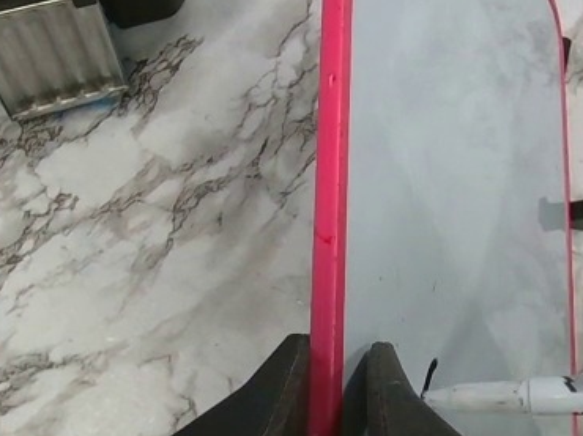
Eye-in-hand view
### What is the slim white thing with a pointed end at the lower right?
It looks like a marker.

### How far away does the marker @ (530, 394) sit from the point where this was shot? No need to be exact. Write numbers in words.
fifteen centimetres

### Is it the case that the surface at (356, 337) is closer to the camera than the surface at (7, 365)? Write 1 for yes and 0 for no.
1

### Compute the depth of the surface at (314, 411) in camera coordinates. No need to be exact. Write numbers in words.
twelve centimetres

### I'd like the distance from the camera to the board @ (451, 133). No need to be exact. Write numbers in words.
twenty-one centimetres

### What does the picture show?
Dark gripper fingers are at the pink edge of a pale board on a marble-patterned surface, with a white marker at the lower right and a ridged metallic object at the upper left.

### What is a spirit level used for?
It is used to check whether a surface is level or upright.

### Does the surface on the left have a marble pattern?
Yes, it is pale with dark marble-like veins.

